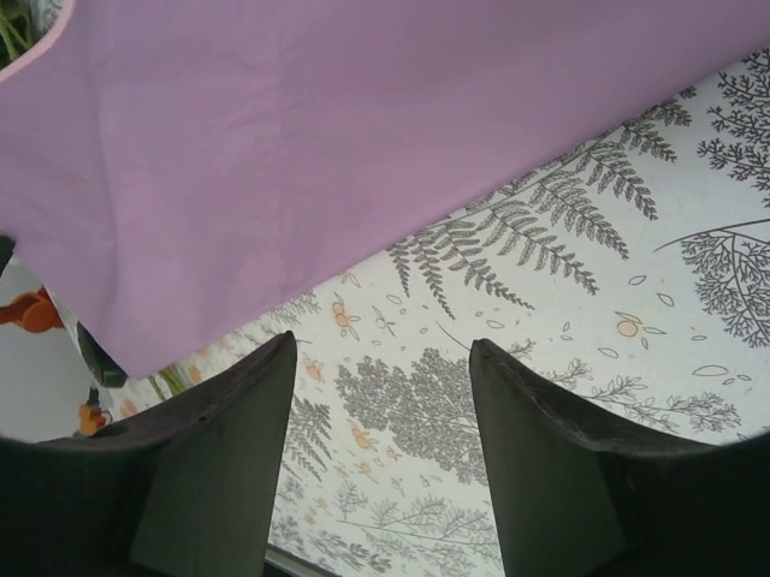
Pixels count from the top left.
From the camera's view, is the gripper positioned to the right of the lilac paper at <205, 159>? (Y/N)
Y.
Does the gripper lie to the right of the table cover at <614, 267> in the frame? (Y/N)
N.
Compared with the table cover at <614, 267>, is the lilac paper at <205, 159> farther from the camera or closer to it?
farther
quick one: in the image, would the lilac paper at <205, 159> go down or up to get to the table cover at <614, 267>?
down
